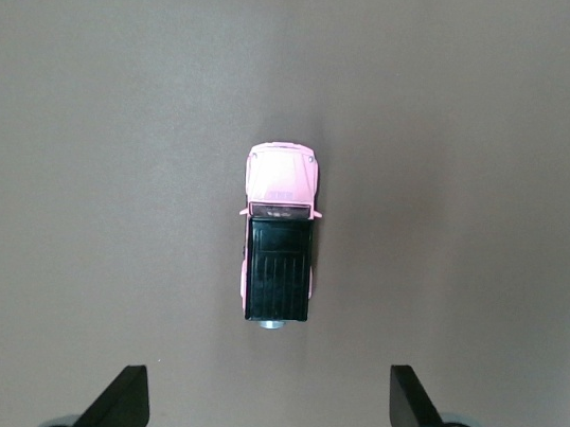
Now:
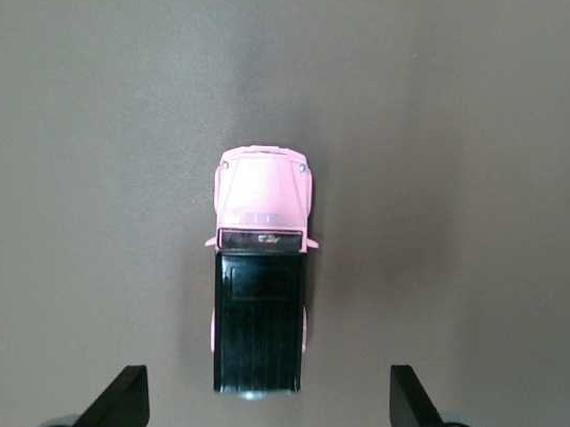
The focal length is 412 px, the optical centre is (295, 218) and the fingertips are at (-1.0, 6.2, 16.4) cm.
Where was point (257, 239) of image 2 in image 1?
[278, 211]
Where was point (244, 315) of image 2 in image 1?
[268, 263]
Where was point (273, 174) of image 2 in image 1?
[289, 163]
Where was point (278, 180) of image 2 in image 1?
[293, 168]
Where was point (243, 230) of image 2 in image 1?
[267, 204]
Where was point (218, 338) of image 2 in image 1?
[249, 280]
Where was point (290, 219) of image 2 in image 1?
[302, 197]
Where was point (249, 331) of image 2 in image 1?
[271, 275]
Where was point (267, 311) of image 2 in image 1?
[285, 261]
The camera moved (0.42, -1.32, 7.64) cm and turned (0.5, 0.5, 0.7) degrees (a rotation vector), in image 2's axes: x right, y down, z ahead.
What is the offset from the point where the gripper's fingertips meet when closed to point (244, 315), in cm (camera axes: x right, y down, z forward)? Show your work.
Same point in image 1: (268, 263)
Lens distortion: small
With the camera's turn undone = (268, 263) rotated by (-0.5, -0.5, -0.7) degrees = (265, 267)
Disparity in y = 267 - 315 = -48 px
Pixels from centre = 267 - 218 = 49 px
Depth = (focal length × move down - pixels from centre × move ahead) / disparity = (412 × (-1.32) - 49 × 7.64) / (-48) = (-543.84 - 374.36) / (-48) = -918.2 / (-48) = 19.1 cm
Right of the camera = (x - centre x) × depth / focal length = (244 - 295) × 19.1 / 412 = -2.4 cm
Down from the camera = (y - centre y) × depth / focal length = (315 - 218) × 19.1 / 412 = 4.5 cm
Offset = (right, down, depth) - fingertips = (-2.4, 4.5, 19.1) - (-1.0, 6.2, 16.4) = (-1.4, -1.7, 2.7) cm
Between the fingers? no
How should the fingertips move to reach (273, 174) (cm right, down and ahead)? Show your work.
Same point in image 1: (289, 163)
Lens distortion: small, but there's too little parallax to triangulate reliably
Depth by eye ≈ 21.1 cm
Right of the camera = (x - centre x) × depth / focal length = (273 - 295) × 21.1 / 412 = -1.1 cm
Down from the camera = (y - centre y) × depth / focal length = (174 - 218) × 21.1 / 412 = -2.3 cm
Offset = (right, down, depth) - fingertips = (-1.1, -2.3, 21.1) - (-1.0, 6.2, 16.4) = (-0.1, -8.5, 4.7) cm
Between the fingers? no
